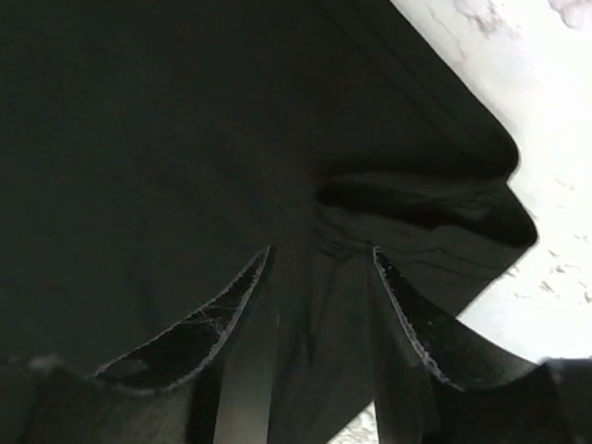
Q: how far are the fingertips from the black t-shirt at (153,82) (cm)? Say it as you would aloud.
Eight centimetres.
